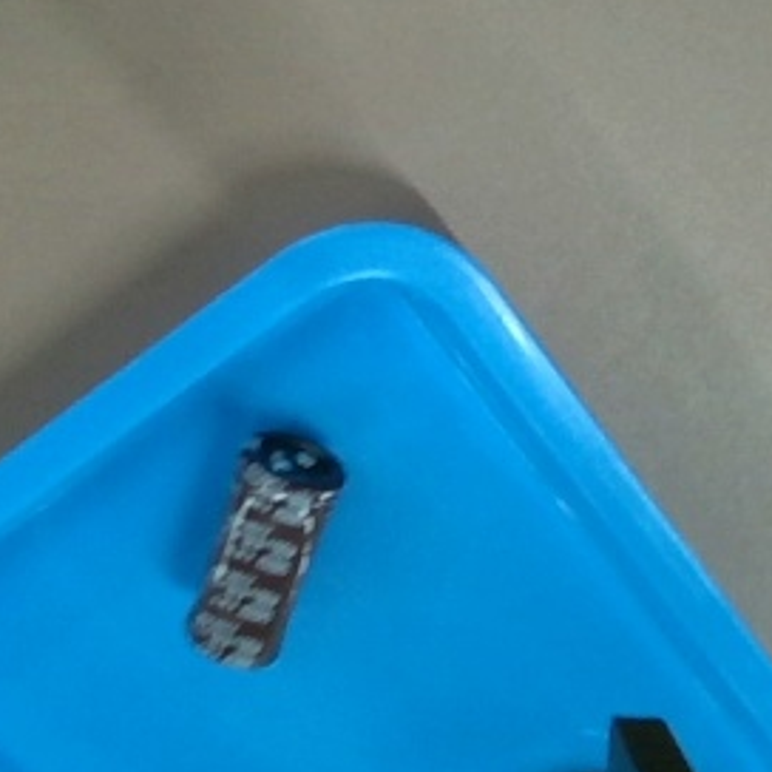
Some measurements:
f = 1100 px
Side to side, the width of the dark cylindrical electrolytic capacitor is about 0.024 meters.
The object referred to as the dark cylindrical electrolytic capacitor is roughly 0.066 meters long.
The estimated depth of the dark cylindrical electrolytic capacitor from the camera is 0.286 meters.
